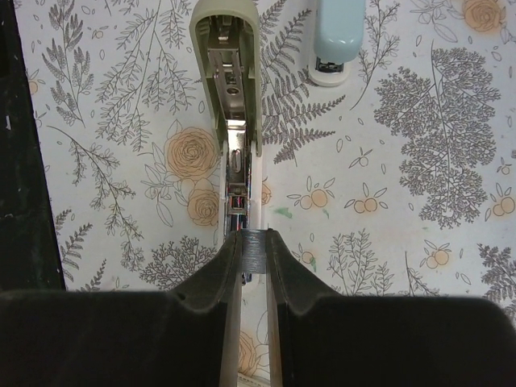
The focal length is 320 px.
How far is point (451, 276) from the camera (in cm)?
21.9
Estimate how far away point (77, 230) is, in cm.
23.4
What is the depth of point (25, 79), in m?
0.246
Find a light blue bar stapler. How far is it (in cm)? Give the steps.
Location: (339, 20)
Edge pixels: (314, 39), (360, 45)
Size in the image = sqrt((360 - 314)^2 + (45 - 39)^2) = 46 px
Physical size ≈ 2.8 cm
Distance from the camera = focal length * physical size / size in the image = 320 * 2.8 / 46 = 19.5 cm
